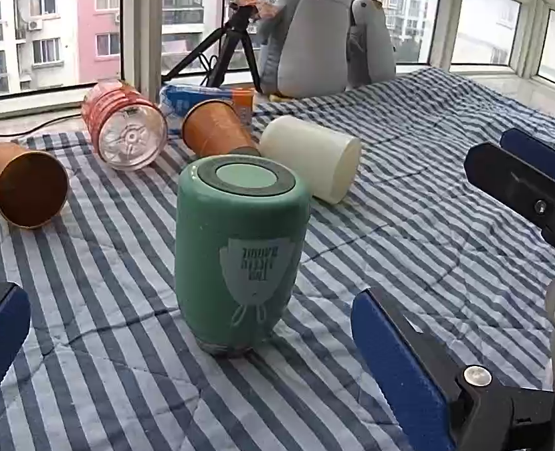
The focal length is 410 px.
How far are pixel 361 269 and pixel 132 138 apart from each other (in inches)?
10.92

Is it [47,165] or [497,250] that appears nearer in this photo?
[47,165]

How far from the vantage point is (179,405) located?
0.759 feet

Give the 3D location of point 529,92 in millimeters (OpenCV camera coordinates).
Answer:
(998, -451, 1308)

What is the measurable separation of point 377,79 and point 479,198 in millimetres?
426

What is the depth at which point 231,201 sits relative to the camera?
204 millimetres

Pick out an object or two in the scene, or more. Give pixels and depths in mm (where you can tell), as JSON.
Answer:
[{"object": "tripod", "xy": [233, 39], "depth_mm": 592}, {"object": "green cup", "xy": [243, 256], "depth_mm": 213}, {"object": "white cup", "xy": [313, 156], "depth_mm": 414}, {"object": "striped blanket", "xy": [122, 447], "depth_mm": 198}, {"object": "clear plastic bottle", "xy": [124, 125]}]

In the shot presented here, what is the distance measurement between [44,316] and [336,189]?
300 millimetres

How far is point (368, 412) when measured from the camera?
0.25 m

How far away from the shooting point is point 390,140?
61.3 cm

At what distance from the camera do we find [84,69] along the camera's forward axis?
61.6 cm

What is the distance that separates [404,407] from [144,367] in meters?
0.20

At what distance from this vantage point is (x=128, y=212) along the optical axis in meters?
0.38

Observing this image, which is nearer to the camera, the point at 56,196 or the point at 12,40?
the point at 56,196

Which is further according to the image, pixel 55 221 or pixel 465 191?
pixel 465 191

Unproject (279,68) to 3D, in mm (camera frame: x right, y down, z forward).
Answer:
(9, -279, 705)

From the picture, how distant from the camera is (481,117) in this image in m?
0.71

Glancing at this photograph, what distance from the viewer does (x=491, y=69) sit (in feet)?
4.65
